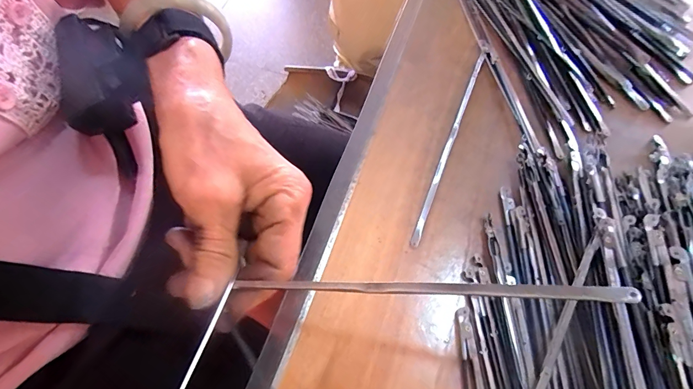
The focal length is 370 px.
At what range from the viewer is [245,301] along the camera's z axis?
7.47 inches

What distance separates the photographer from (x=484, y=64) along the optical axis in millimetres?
299

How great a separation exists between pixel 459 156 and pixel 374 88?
8.6 cm

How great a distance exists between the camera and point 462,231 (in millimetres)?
243

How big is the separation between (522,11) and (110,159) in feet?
1.144

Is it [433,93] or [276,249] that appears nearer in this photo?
[276,249]

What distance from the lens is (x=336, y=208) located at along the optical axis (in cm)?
25.1

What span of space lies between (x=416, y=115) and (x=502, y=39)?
0.106 metres

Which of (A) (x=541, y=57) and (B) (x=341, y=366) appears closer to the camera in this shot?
(B) (x=341, y=366)

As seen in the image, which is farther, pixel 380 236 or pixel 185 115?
pixel 380 236

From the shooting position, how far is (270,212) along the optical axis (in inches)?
7.49

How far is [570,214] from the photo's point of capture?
22.7 centimetres

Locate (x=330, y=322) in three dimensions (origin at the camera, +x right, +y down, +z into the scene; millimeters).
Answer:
(-9, 74, 218)

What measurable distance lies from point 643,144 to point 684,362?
15.4 cm

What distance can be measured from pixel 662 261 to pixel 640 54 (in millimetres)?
182

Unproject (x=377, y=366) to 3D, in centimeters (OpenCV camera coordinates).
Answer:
(1.7, 9.6, 20.9)

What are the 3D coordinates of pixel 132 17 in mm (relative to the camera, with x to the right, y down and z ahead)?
(-135, -111, 235)

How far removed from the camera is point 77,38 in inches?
9.31

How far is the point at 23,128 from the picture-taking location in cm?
21.6

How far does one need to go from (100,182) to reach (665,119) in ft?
1.365

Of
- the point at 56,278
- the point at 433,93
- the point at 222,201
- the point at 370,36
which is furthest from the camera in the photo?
the point at 370,36

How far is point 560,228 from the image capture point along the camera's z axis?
222 mm

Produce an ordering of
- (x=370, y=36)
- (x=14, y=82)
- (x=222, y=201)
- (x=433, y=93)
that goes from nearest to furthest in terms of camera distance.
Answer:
1. (x=222, y=201)
2. (x=14, y=82)
3. (x=433, y=93)
4. (x=370, y=36)
